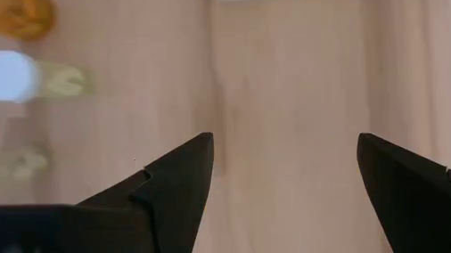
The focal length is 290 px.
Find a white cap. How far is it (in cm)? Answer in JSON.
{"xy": [9, 71], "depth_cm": 14.5}
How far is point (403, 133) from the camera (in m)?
0.222
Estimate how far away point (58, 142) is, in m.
0.204
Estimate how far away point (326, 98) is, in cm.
21.7
